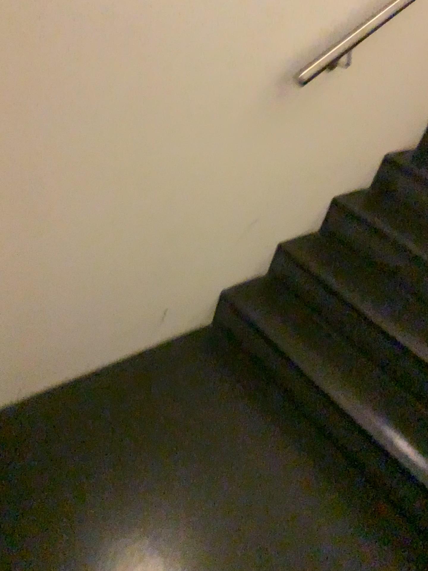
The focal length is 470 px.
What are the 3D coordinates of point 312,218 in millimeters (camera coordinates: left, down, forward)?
(-420, -258, 2008)

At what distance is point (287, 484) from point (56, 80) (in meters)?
1.28

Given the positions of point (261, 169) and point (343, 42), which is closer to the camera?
point (343, 42)

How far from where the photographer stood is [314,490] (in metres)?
1.47

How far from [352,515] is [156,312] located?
91 centimetres

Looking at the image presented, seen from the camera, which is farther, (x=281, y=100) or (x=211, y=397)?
(x=211, y=397)

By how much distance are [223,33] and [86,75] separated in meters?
0.36

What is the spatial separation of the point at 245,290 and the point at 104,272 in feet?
2.31

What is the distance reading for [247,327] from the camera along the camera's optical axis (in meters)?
1.87

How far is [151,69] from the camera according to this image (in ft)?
3.57

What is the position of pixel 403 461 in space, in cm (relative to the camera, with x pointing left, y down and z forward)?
(-58, 55, 144)

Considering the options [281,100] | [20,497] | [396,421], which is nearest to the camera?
[20,497]

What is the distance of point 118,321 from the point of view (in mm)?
1603

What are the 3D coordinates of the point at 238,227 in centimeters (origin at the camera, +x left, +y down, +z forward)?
(-9, -19, 172)

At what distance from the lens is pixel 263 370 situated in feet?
5.93

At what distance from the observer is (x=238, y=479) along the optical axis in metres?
1.44

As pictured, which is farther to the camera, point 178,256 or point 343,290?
point 343,290

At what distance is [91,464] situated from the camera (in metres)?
1.38

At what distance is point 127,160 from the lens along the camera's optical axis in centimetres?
120

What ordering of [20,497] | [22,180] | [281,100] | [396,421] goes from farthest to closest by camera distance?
[396,421] → [281,100] → [20,497] → [22,180]

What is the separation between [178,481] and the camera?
54.8 inches

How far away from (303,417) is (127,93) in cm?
120

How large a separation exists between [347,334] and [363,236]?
454mm
